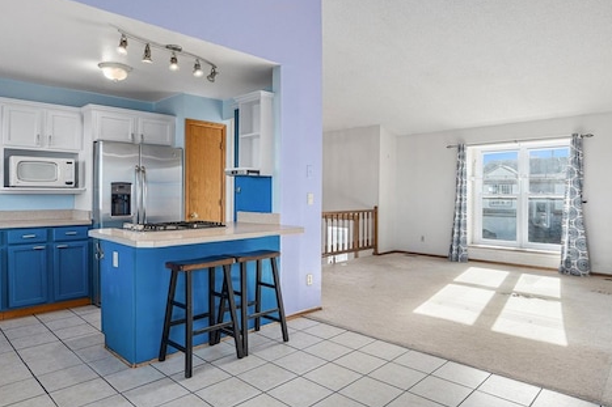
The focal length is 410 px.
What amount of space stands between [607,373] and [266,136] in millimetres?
3250

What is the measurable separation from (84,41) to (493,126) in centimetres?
618

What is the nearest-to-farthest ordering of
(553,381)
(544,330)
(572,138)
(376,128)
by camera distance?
(553,381) → (544,330) → (572,138) → (376,128)

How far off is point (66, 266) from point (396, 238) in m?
5.93

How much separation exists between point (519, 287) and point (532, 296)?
46cm

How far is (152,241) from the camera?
2.64 m

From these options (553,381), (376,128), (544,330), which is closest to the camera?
(553,381)

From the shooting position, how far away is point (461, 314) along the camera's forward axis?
418 centimetres

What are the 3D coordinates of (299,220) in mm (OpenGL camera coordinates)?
(-66, -165, -4116)

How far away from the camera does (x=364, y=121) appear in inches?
301

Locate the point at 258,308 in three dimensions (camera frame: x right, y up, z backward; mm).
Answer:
(-402, -887, -3536)

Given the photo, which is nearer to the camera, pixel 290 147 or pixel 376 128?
pixel 290 147

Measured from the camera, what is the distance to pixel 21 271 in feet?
13.1

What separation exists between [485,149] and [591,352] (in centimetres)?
471

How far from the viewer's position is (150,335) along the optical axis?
3.00 m

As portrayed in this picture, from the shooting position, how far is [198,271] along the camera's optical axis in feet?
11.0

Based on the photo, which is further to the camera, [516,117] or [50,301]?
[516,117]

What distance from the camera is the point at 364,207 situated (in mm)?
8070

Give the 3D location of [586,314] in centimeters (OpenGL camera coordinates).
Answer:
(284, -112, -420)

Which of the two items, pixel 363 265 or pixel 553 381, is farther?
pixel 363 265

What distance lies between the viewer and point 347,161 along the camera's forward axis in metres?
8.34

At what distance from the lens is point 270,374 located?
2.81 m

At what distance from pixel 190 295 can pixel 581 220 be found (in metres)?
5.76
